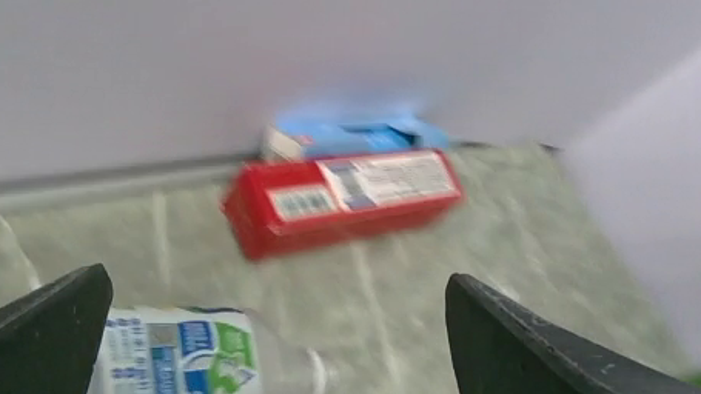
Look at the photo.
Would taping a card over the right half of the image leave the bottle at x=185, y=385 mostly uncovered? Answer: yes
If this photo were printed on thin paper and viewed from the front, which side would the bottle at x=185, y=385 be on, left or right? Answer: left
